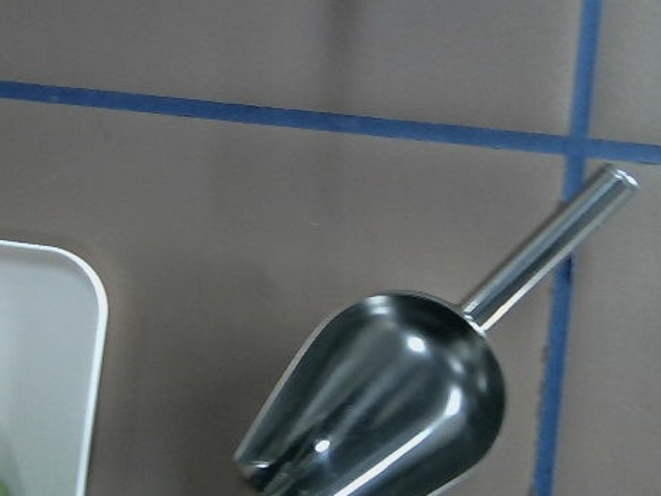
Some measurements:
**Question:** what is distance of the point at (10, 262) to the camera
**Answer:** 0.363 metres

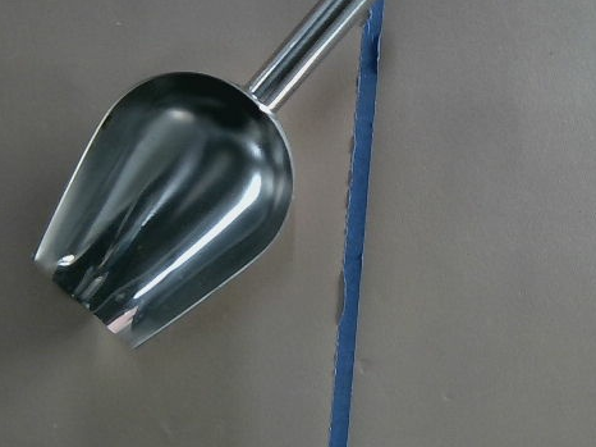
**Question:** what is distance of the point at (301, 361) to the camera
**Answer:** 0.323 metres

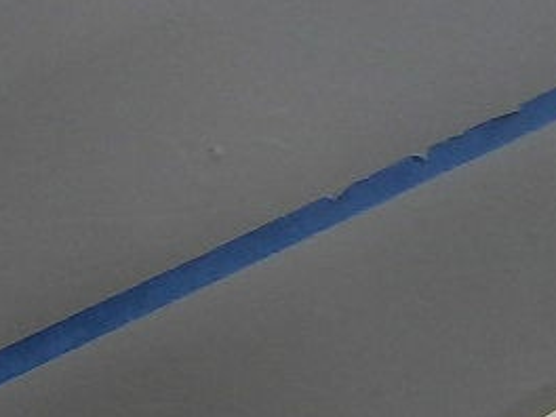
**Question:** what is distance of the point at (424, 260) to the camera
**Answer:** 0.325 metres

